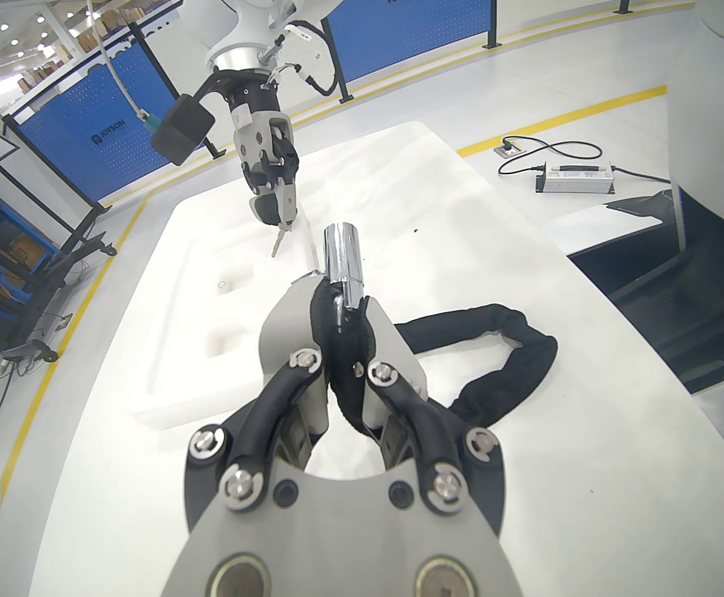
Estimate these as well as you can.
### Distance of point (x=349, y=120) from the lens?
roughly 2.227 m

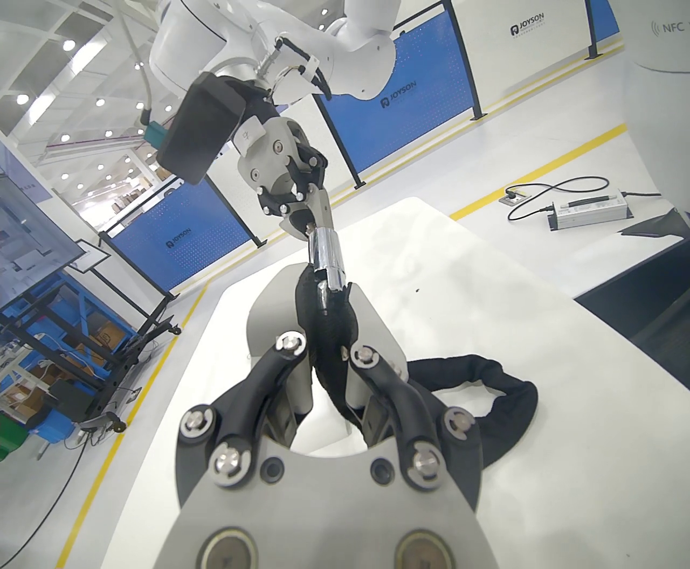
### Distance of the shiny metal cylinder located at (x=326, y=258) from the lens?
roughly 0.125 m

